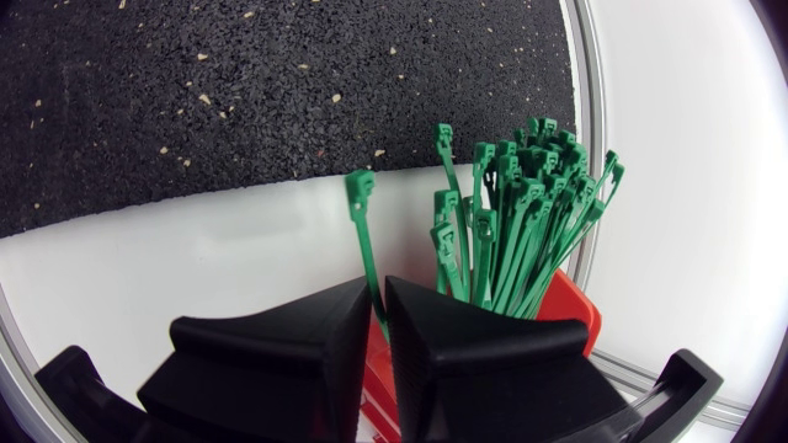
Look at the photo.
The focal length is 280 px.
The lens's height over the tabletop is 140 mm.
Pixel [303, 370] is 110 mm above the tabletop.
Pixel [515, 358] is 126 mm above the tabletop.
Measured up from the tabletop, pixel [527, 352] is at 127 mm.
